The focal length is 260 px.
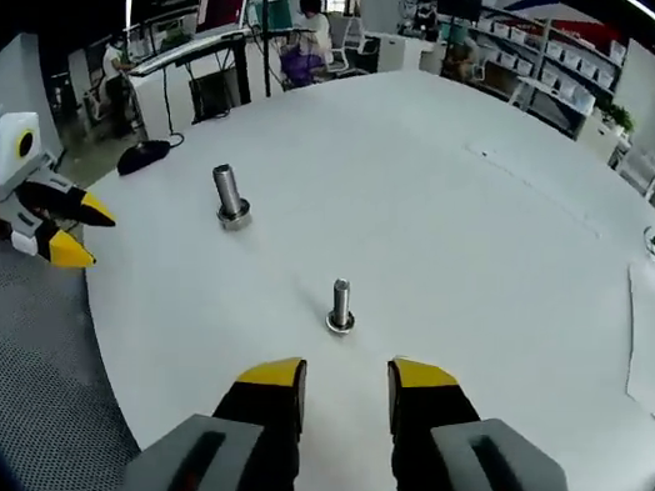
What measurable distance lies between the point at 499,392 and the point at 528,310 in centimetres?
9.4

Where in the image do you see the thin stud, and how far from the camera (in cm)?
(341,305), 17.3 cm

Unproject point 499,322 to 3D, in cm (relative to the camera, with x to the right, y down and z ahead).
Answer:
(15.5, 7.0, 19.6)

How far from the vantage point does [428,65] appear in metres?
3.173

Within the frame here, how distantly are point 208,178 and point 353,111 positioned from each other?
328mm

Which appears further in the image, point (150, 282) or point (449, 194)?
point (449, 194)

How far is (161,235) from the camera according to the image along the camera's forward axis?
0.270 m

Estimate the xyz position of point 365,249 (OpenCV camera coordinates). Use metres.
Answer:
(0.037, 0.004, 0.254)

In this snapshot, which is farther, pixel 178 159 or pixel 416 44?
pixel 416 44

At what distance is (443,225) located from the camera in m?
0.276

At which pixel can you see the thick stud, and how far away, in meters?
(228,196), 0.246 meters

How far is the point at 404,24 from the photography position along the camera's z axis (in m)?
3.437

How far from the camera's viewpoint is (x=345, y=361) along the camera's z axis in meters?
0.182

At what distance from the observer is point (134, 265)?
24.0cm

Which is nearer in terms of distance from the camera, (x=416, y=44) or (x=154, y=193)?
(x=154, y=193)

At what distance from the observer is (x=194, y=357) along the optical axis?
180mm

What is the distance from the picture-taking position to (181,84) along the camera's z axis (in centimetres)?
156.1

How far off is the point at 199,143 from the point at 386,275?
0.414 meters

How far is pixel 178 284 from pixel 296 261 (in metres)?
0.120
